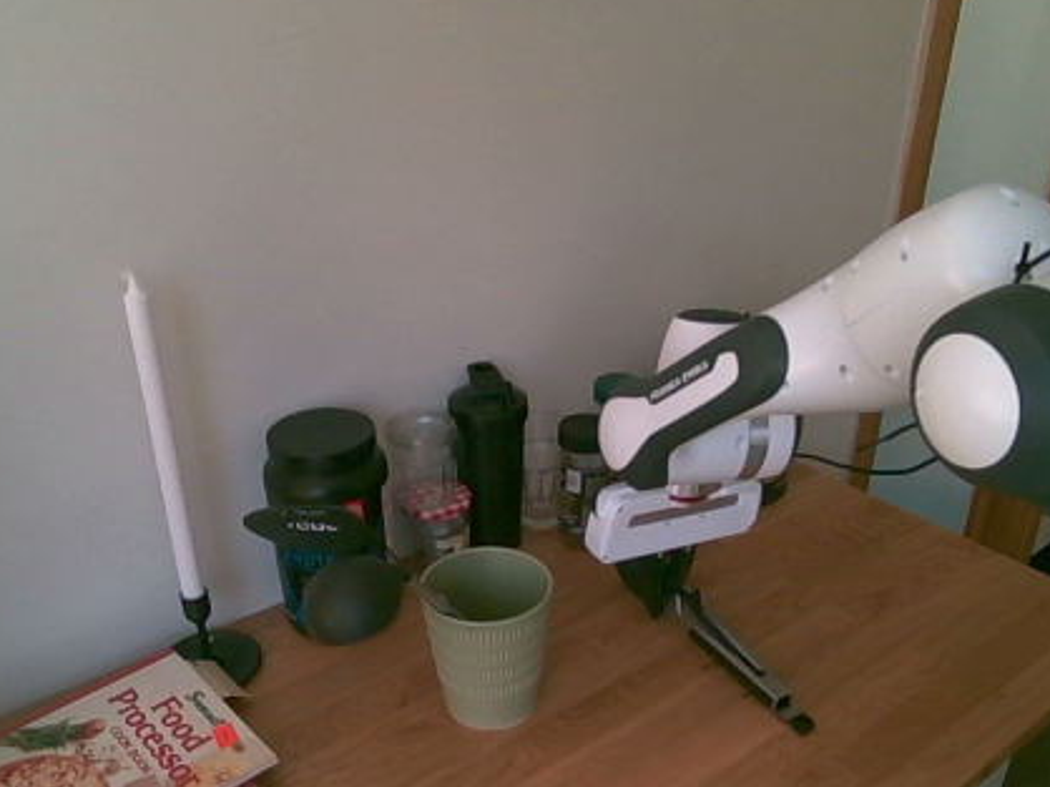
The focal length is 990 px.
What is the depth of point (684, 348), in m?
0.917
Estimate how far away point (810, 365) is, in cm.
67.3
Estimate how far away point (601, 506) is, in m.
0.987
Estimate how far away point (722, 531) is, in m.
1.059
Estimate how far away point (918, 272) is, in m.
0.575
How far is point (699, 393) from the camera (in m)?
0.750
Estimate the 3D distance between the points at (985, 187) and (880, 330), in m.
0.096
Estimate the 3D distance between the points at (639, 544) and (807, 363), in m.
0.374
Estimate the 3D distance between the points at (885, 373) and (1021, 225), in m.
0.118
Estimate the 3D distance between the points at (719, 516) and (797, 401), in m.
0.363
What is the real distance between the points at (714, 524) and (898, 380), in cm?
43.0
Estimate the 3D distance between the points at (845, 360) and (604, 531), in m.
0.377
